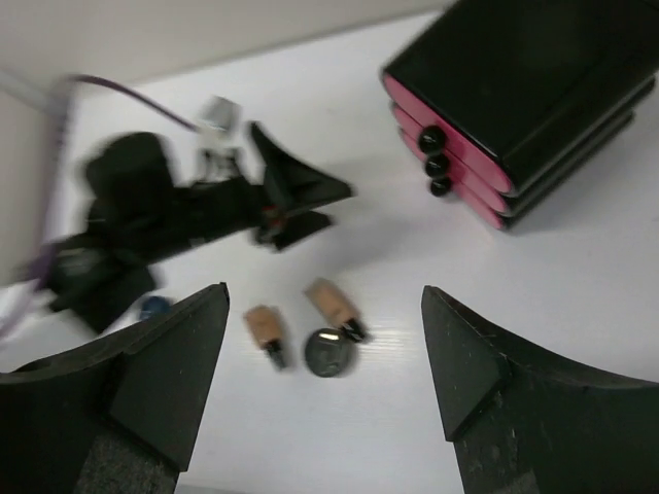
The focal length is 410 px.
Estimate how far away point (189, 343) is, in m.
0.114
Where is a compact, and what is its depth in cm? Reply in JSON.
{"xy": [327, 349], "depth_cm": 51.2}
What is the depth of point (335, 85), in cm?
64.5
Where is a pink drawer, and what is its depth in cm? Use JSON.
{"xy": [458, 144], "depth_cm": 39.1}
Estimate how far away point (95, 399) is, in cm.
7.1
